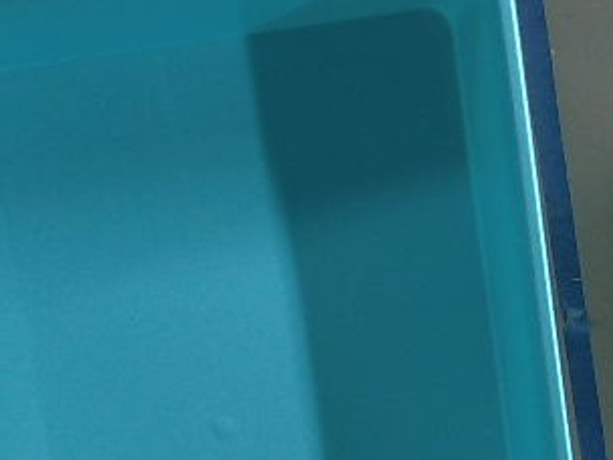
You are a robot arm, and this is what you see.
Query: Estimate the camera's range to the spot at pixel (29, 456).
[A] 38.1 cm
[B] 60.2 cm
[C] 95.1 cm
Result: [A] 38.1 cm
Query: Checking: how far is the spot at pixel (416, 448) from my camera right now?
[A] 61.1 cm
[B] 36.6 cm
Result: [B] 36.6 cm
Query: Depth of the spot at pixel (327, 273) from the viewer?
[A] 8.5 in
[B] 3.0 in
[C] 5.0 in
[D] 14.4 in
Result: [D] 14.4 in
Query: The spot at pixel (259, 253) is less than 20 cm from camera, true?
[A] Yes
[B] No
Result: [B] No
